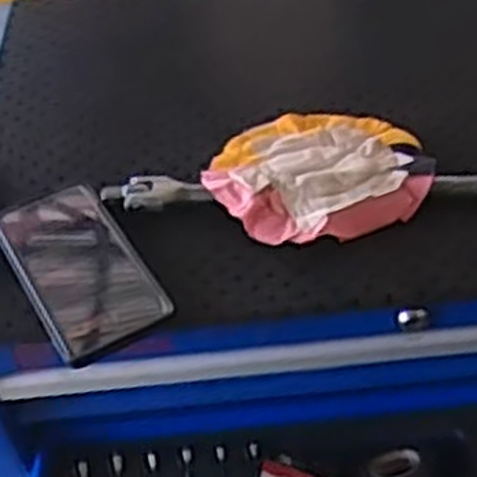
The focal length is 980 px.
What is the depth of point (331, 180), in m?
0.705
